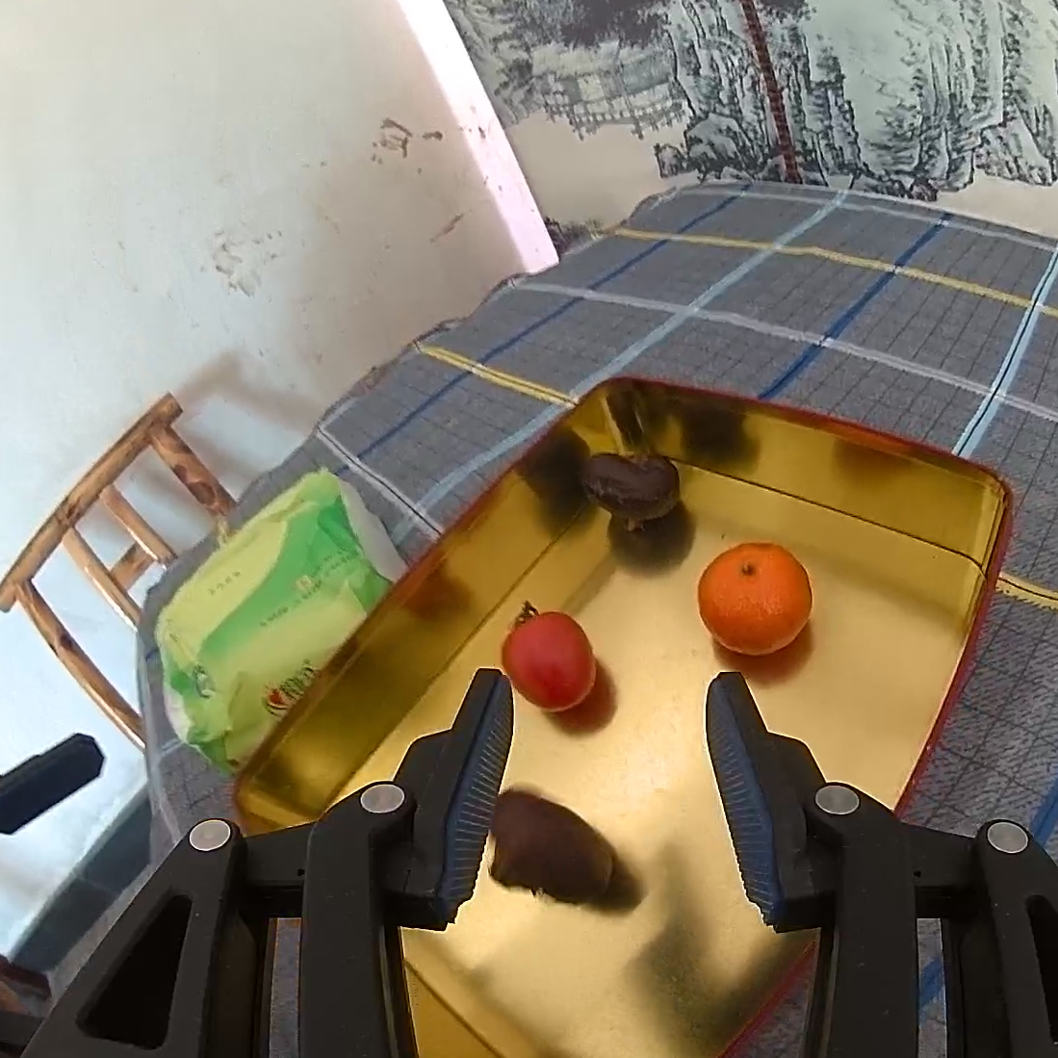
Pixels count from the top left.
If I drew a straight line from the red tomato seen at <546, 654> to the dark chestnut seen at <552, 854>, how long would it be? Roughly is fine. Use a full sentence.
Between the red tomato seen at <546, 654> and the dark chestnut seen at <552, 854>, the distance is 3 inches.
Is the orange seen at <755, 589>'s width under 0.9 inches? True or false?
false
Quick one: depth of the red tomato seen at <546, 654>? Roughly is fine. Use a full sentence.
The camera sees the red tomato seen at <546, 654> at a depth of 8 inches.
